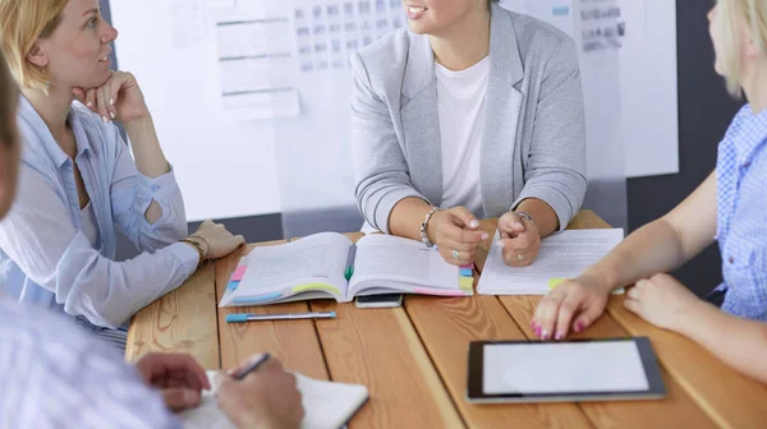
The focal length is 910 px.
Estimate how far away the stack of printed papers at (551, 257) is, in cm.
171.3
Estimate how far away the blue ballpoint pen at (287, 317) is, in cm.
157.2
